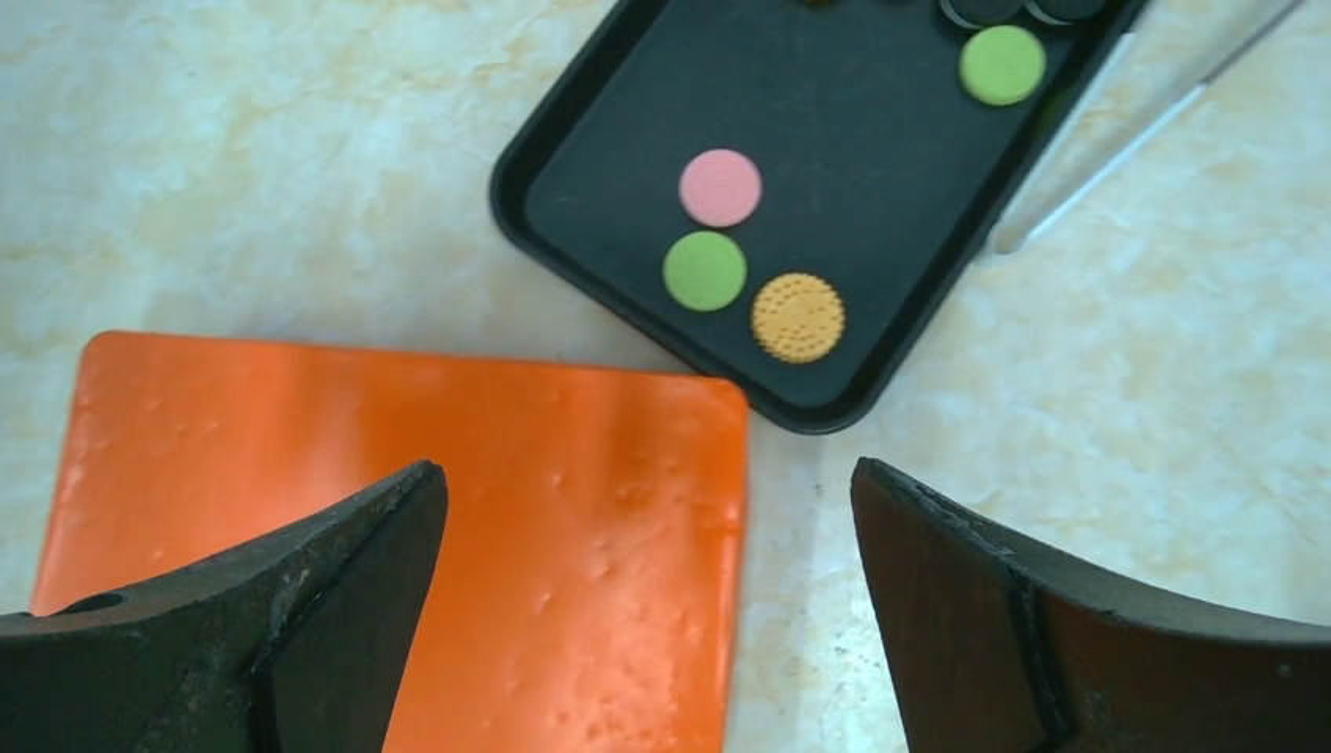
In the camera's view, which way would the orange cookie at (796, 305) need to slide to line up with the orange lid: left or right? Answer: left
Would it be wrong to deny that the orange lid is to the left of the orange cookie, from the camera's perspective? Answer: yes
